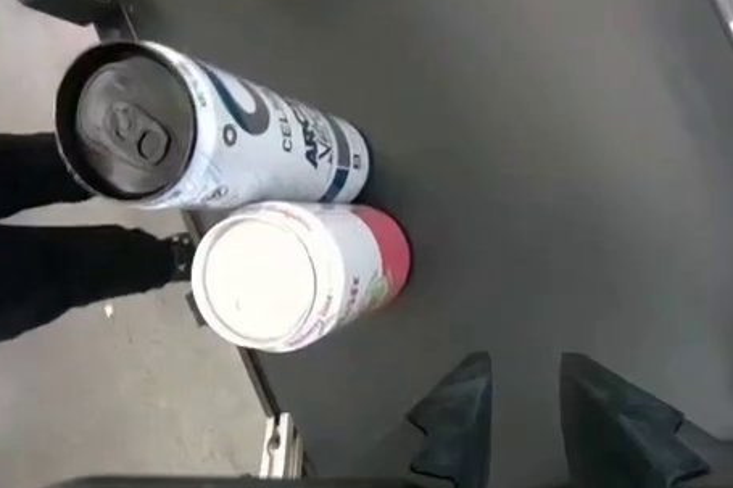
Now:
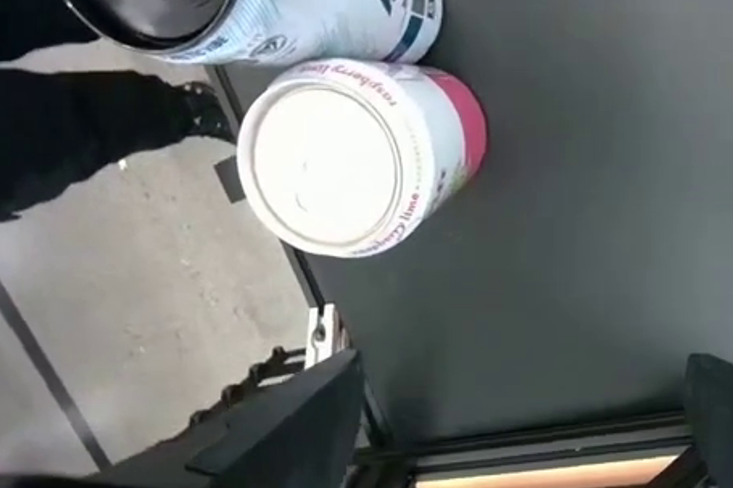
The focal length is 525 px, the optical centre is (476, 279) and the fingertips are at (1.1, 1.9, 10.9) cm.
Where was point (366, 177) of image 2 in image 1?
[289, 285]
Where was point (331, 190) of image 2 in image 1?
[263, 297]
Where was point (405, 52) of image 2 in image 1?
[337, 195]
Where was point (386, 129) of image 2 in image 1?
[306, 249]
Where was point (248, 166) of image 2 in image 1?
[201, 283]
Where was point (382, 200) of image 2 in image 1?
[303, 302]
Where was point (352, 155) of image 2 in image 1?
[279, 269]
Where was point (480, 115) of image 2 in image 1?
[403, 239]
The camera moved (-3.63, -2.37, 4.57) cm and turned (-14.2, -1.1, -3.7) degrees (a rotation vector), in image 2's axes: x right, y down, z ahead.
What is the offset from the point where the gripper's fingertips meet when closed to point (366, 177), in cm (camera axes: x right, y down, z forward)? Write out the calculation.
In image 1: (289, 285)
Lens distortion: small
Without the rotation = (289, 285) rotated by (14.2, 1.1, 3.7) degrees = (299, 141)
Disparity in x = 299 - 366 = -67 px
Pixels from centre = 299 - 476 = -177 px
Depth = (focal length * move right - pixels from centre * move ahead) / disparity = (525 * (-3.63) - (-177) * 4.57) / (-67) = (-1905.75 - (-808.89)) / (-67) = -1096.86 / (-67) = 16.4 cm
Right of the camera = (x - centre x) * depth / focal length = (366 - 476) * 16.4 / 525 = -3.4 cm
Down from the camera = (y - centre y) * depth / focal length = (177 - 279) * 16.4 / 525 = -3.2 cm
Offset = (right, down, depth) - fingertips = (-3.4, -3.2, 16.4) - (1.1, 1.9, 10.9) = (-4.5, -5.1, 5.5) cm
Between the fingers? no
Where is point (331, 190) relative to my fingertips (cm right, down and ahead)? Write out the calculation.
In image 1: (263, 297)
Lens distortion: small
Without the rotation = (263, 297) rotated by (14.2, 1.1, 3.7) degrees = (273, 152)
Disparity in x = 273 - 331 = -58 px
Pixels from centre = 273 - 476 = -203 px
Depth = (focal length * move right - pixels from centre * move ahead) / disparity = (525 * (-3.63) - (-203) * 4.57) / (-58) = (-1905.75 - (-927.71)) / (-58) = -978.04 / (-58) = 16.9 cm
Right of the camera = (x - centre x) * depth / focal length = (331 - 476) * 16.9 / 525 = -4.7 cm
Down from the camera = (y - centre y) * depth / focal length = (190 - 279) * 16.9 / 525 = -2.9 cm
Offset = (right, down, depth) - fingertips = (-4.7, -2.9, 16.9) - (1.1, 1.9, 10.9) = (-5.8, -4.8, 6.0) cm
Between the fingers? no
